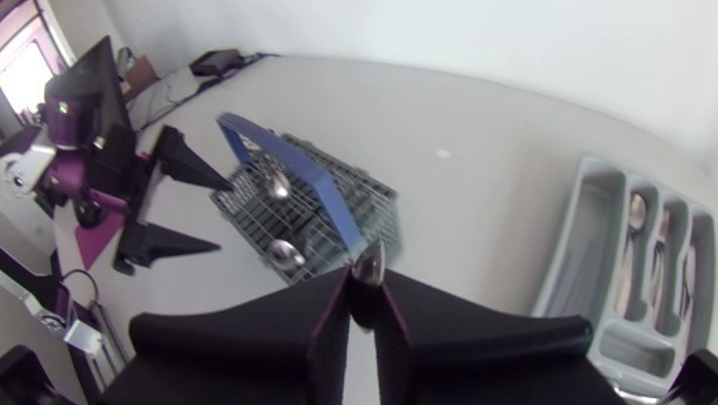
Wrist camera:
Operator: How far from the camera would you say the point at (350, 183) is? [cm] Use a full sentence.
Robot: The distance between the lens and the point at (350, 183) is 35.6 cm.
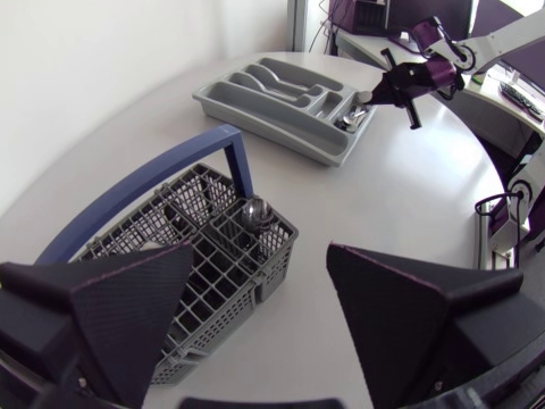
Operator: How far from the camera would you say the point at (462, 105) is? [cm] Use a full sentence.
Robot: The distance between the lens and the point at (462, 105) is 148.8 cm.
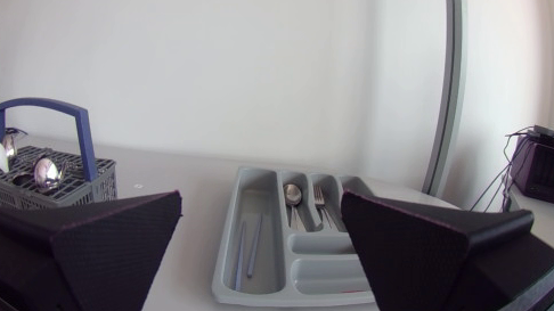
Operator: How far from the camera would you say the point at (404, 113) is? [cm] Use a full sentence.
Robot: The distance between the lens and the point at (404, 113) is 83.7 cm.
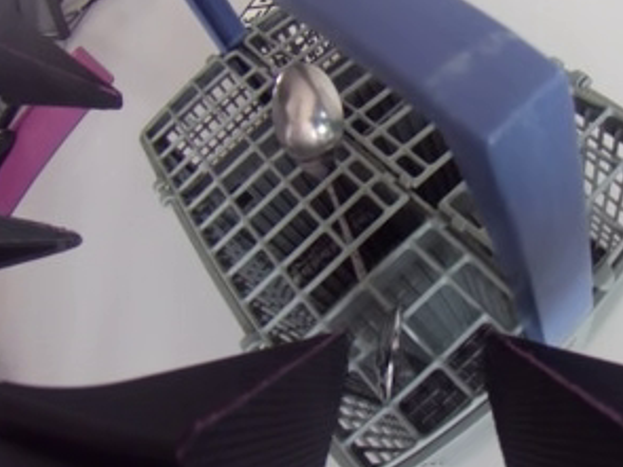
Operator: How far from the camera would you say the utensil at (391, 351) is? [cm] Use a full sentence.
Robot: The distance between the lens and the utensil at (391, 351) is 13.4 cm.
